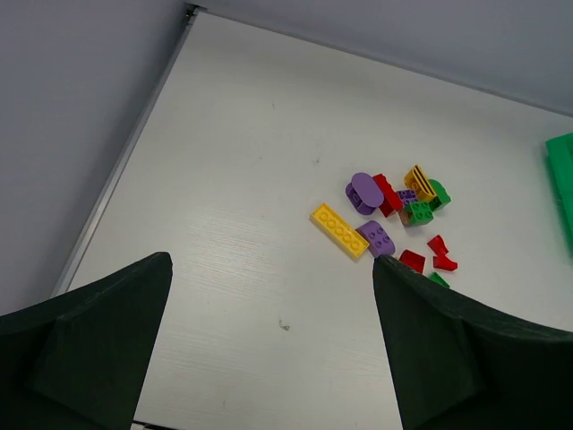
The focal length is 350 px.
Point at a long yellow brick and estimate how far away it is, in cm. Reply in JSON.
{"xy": [339, 230], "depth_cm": 52.3}
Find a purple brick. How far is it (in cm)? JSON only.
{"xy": [378, 238], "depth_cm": 51.8}
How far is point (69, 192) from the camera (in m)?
0.461
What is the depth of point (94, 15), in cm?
42.3
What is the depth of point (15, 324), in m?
0.072
